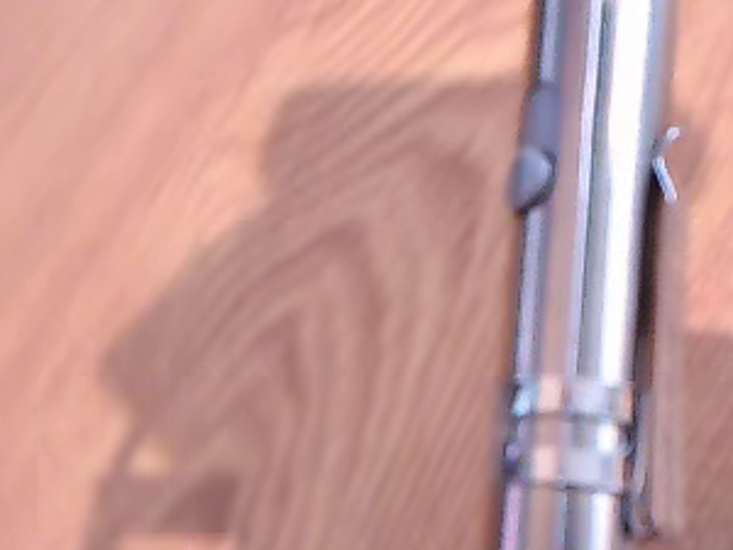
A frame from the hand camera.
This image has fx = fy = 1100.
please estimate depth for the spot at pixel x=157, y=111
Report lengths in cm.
about 27.8 centimetres

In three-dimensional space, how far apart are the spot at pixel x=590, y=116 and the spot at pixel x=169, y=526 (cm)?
about 17.9 centimetres

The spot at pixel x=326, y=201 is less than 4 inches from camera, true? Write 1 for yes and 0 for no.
0

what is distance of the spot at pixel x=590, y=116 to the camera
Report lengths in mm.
about 109 millimetres

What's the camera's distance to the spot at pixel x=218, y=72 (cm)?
about 27.5 centimetres

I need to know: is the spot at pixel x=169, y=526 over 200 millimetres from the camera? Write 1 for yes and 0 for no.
1

